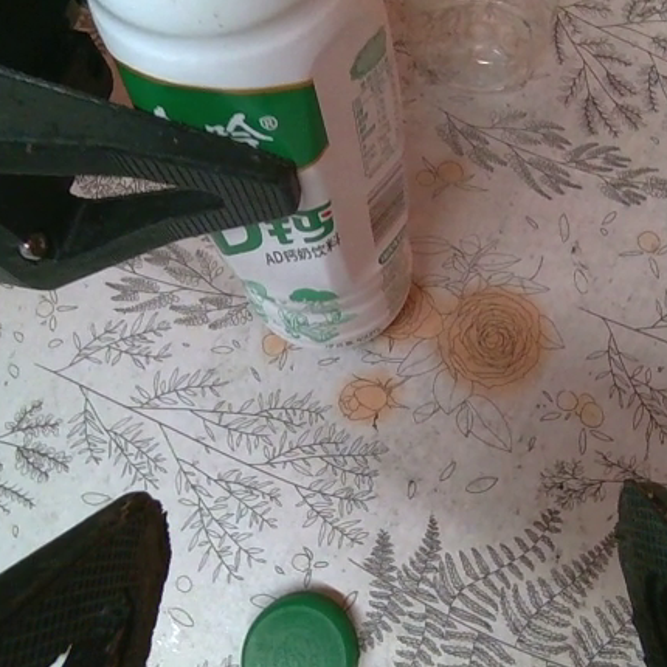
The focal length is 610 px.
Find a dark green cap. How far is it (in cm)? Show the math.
Location: (303, 639)
Opposite edges: (247, 637), (355, 637)
Apparent size = 355 - 247 = 108 px
Physical size ~ 3.8 cm
Depth = focal length * physical size / apparent size = 610 * 3.8 / 108 = 21.5 cm
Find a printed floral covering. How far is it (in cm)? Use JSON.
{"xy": [641, 303], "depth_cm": 24.2}
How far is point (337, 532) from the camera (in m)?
0.23
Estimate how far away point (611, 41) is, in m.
0.28
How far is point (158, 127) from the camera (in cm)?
11.2
